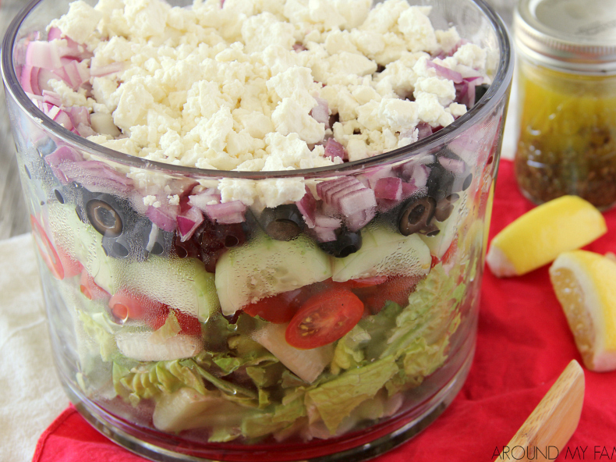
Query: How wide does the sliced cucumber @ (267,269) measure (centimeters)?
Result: roughly 2.1cm
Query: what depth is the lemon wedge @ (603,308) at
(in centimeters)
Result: roughly 51.4cm
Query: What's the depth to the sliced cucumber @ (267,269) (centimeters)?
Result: roughly 38.2cm
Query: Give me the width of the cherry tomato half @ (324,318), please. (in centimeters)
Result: roughly 1.8cm
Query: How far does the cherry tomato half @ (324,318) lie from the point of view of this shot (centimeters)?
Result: roughly 39.9cm
